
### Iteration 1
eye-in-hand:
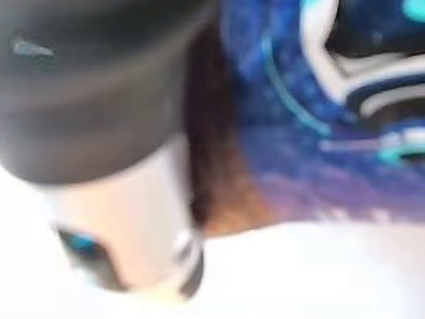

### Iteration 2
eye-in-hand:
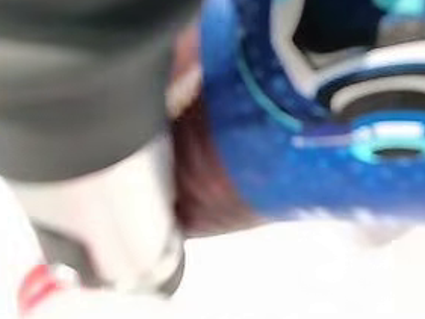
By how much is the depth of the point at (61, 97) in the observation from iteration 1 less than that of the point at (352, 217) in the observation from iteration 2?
2.0 cm.
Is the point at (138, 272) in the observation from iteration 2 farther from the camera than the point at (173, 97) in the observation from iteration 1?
Yes.
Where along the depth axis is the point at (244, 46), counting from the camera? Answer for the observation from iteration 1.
7.1 cm.
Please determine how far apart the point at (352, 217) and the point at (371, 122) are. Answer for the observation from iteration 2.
2.0 cm.
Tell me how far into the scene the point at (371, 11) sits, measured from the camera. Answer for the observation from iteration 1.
6.2 cm.
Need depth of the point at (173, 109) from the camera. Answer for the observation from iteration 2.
8.1 cm.
